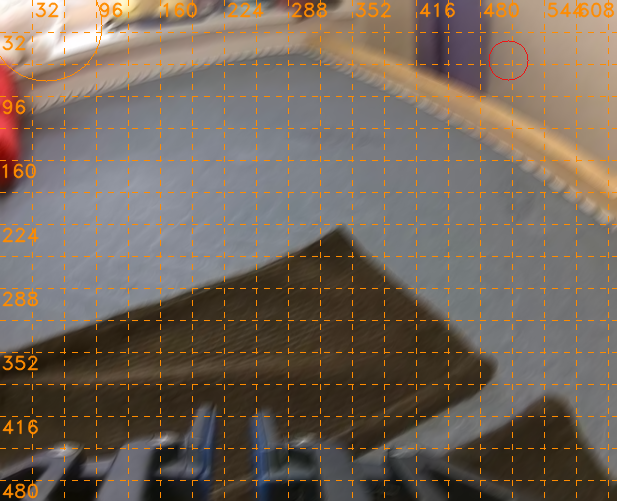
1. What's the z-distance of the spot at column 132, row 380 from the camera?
35.1 cm
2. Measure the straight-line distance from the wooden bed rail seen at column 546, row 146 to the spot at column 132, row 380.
67.0 cm
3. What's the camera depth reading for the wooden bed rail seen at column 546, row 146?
64.9 cm
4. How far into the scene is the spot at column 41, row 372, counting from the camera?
36.4 cm
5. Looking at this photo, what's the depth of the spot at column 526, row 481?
27.8 cm
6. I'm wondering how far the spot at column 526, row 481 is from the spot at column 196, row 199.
52.9 cm
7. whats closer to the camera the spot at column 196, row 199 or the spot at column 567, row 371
the spot at column 567, row 371
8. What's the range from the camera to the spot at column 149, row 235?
55.6 cm
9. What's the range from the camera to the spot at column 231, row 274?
48.9 cm
